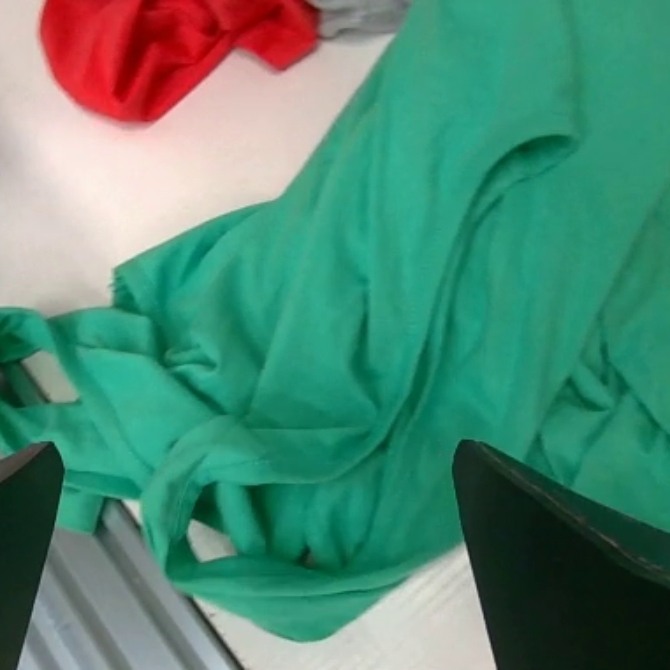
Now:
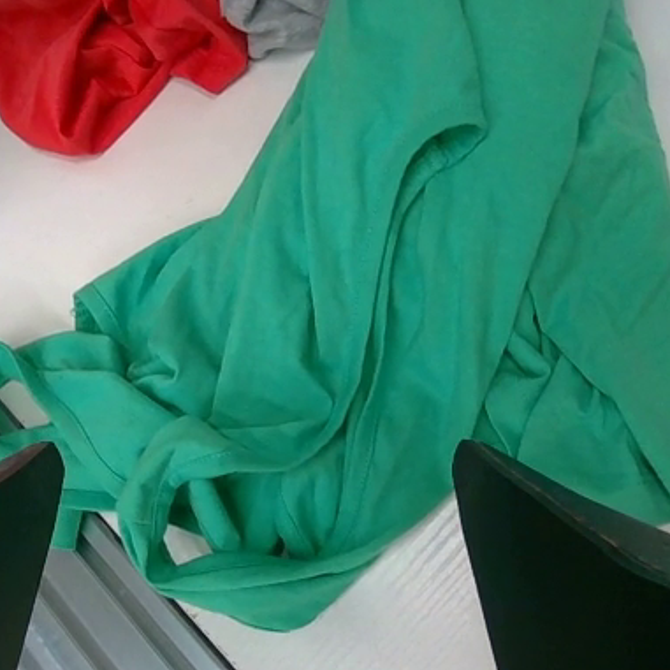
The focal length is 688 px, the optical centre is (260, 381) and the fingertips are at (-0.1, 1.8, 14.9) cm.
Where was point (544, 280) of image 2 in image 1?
[619, 309]
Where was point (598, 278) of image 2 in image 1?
out of view
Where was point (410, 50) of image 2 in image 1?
[503, 46]
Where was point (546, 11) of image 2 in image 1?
[656, 17]
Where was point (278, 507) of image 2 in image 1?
[309, 515]
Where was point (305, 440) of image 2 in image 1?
[344, 450]
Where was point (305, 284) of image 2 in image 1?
[362, 286]
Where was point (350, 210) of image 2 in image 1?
[419, 212]
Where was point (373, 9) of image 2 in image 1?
out of view
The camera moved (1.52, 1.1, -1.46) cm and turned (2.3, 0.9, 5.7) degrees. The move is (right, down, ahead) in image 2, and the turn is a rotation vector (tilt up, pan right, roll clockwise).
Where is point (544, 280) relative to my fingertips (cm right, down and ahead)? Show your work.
In image 1: (619, 309)
Lens distortion: small
Corrected for the turn = (619, 309) rotated by (-2.3, -0.9, -5.7) degrees = (596, 303)
Disparity in x = 596 - 544 = 52 px
Pixels from centre = 596 - 260 = 336 px
Depth = (focal length * move right - pixels from centre * move ahead) / disparity = (688 * 1.52 - 336 * (-1.46)) / 52 = (1045.76 - (-490.56)) / 52 = 1536.32 / 52 = 29.5 cm
Right of the camera = (x - centre x) * depth / focal length = (544 - 260) * 29.5 / 688 = 12.2 cm
Down from the camera = (y - centre y) * depth / focal length = (280 - 381) * 29.5 / 688 = -4.3 cm
Offset = (right, down, depth) - fingertips = (12.2, -4.3, 29.5) - (-0.1, 1.8, 14.9) = (12.3, -6.1, 14.6) cm
Would the fingertips close on that exact spot? no
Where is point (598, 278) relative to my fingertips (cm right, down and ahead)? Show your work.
In image 1: out of view, so can't triangulate
Estimated depth ≈ 29.4 cm
Right of the camera ≈ 14.6 cm
Down from the camera ≈ -4.5 cm
Offset = (right, down, depth) - fingertips = (14.6, -4.5, 29.4) - (-0.1, 1.8, 14.9) = (14.7, -6.3, 14.5) cm
Would the fingertips close on that exact spot? no
